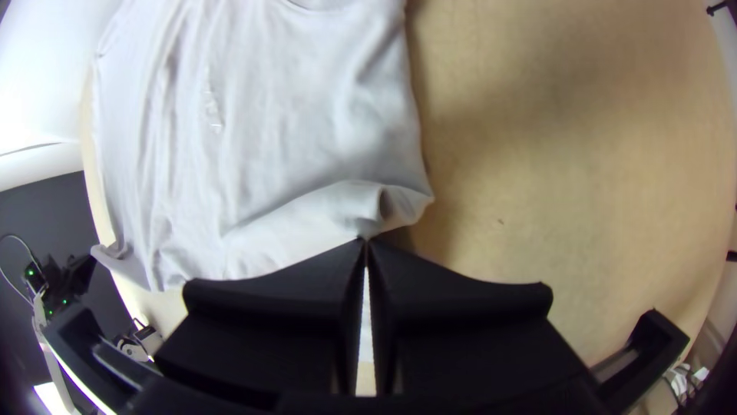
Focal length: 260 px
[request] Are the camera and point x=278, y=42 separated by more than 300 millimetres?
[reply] No.
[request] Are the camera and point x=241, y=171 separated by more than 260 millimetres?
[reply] No.
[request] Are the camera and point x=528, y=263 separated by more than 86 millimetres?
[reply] Yes.
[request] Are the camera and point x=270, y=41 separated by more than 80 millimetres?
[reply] Yes.
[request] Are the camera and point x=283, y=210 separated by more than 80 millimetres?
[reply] Yes.
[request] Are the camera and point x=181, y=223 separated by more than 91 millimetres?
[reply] Yes.
